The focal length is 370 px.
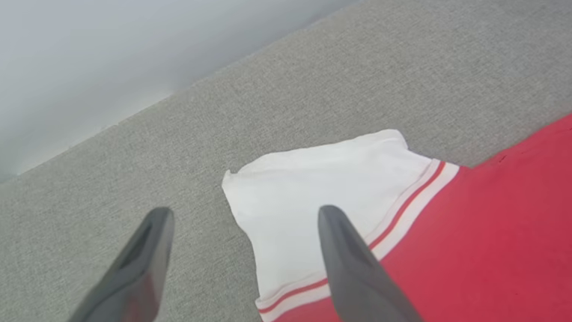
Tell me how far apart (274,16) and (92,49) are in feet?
0.770

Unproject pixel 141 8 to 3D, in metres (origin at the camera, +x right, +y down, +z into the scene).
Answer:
(-0.162, -0.171, 0.410)

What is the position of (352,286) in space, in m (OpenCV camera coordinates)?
(0.015, 0.028, 0.080)

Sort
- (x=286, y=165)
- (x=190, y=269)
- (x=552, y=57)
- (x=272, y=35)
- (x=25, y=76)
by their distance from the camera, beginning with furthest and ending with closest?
(x=272, y=35) > (x=25, y=76) > (x=552, y=57) > (x=286, y=165) > (x=190, y=269)

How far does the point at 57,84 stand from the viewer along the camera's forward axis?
0.431 meters

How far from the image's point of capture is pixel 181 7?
1.415 ft

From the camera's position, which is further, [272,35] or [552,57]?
[272,35]

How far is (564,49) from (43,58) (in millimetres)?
521

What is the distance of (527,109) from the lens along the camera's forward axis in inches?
12.03

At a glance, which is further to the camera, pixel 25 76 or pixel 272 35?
pixel 272 35

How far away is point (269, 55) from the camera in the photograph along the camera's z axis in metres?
0.359

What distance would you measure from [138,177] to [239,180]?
86mm

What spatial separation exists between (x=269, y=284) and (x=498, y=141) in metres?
0.206

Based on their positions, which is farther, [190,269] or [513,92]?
[513,92]

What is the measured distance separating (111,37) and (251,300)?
34.7 cm

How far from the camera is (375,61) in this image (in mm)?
343

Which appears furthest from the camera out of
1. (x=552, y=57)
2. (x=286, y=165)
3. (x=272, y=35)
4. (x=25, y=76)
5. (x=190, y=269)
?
(x=272, y=35)

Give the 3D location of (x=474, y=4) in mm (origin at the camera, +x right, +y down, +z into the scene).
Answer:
(183, -152, 376)

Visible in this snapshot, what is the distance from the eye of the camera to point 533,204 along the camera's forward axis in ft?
0.870

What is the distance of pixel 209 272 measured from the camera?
0.249m

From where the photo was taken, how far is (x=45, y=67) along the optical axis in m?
0.408

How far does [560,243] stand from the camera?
0.826ft

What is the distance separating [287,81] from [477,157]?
16.8cm
